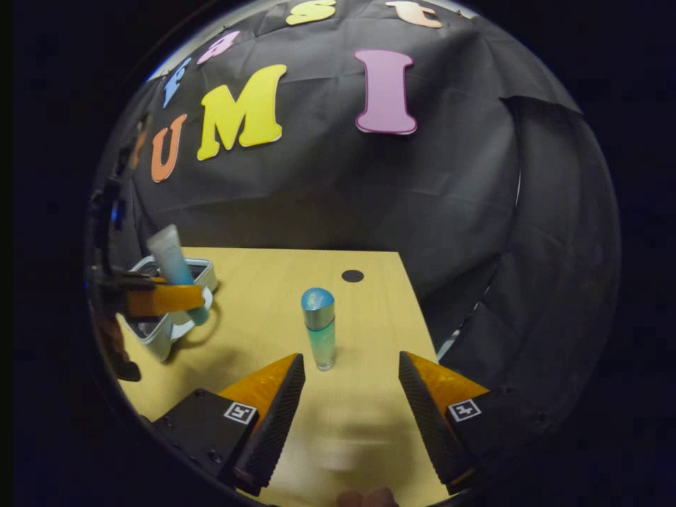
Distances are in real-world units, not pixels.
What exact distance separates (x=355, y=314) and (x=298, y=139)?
548 mm

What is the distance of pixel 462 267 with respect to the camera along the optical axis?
2.415ft

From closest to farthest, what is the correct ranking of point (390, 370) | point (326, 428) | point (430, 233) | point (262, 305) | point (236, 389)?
point (236, 389) → point (326, 428) → point (390, 370) → point (262, 305) → point (430, 233)

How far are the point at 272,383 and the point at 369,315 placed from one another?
36.3 centimetres

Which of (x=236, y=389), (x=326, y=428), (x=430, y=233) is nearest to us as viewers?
(x=236, y=389)

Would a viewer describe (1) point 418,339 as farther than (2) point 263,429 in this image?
Yes

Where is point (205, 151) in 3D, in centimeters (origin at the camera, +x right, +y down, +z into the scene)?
(-44.8, -40.4, 62.3)

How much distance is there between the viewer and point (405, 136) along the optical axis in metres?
0.555

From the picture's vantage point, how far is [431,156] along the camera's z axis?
57.6 cm

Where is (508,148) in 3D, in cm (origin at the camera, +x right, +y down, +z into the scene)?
(53.4, -40.3, 52.3)

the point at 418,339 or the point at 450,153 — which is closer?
the point at 418,339

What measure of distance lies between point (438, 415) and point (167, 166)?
3.210 ft

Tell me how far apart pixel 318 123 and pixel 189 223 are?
59.7cm

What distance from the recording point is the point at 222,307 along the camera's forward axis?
48.8 cm

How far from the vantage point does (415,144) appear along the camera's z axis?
562 mm

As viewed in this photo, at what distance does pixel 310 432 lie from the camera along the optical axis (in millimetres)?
216

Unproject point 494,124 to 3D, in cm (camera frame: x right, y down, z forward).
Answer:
(47.3, -47.8, 48.8)

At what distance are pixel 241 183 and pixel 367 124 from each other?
1.394ft

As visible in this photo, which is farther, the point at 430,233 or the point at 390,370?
the point at 430,233

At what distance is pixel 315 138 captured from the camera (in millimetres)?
578

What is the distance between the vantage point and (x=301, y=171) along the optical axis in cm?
63.2

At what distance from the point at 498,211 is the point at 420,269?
36.1 centimetres

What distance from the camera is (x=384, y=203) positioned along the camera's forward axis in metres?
0.658
